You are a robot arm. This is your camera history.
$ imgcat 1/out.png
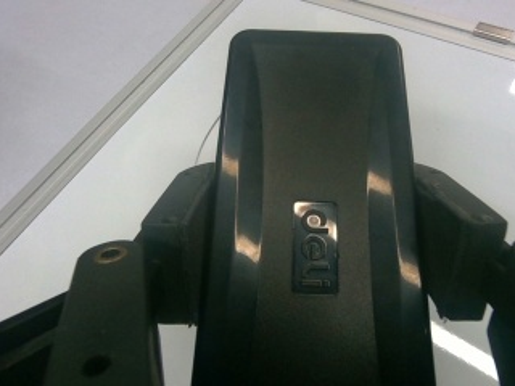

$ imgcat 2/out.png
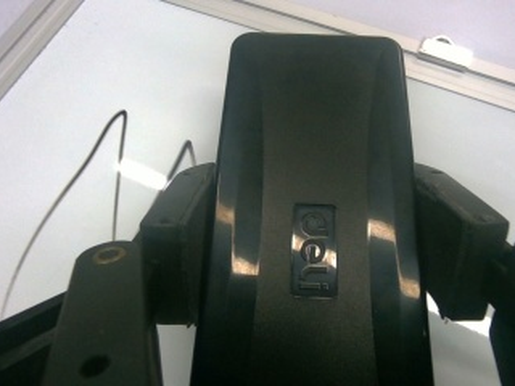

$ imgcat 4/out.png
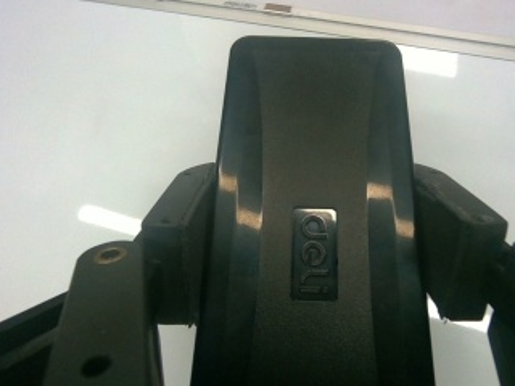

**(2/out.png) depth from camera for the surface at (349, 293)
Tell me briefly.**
That's 0.071m.

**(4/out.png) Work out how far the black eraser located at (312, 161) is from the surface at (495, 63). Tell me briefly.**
~0.185m

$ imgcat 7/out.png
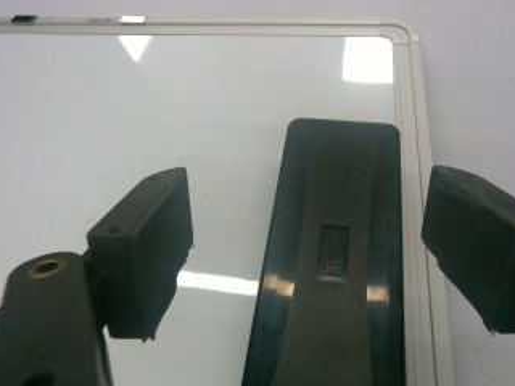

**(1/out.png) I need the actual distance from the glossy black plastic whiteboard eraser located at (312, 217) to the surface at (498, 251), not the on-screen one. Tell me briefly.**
roughly 0.038m

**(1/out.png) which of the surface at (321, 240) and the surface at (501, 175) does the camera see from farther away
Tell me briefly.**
The surface at (501, 175) is further.

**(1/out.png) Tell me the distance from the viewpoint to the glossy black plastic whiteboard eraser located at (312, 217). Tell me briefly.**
Somewhere near 0.079m.

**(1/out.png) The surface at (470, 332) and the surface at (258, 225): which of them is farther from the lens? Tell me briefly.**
Looks like the surface at (470, 332).

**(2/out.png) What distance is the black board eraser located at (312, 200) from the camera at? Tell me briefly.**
Roughly 0.079m.

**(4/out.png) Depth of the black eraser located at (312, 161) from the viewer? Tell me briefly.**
I'd estimate 0.084m.

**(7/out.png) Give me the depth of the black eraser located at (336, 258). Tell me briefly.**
Estimated at 0.130m.

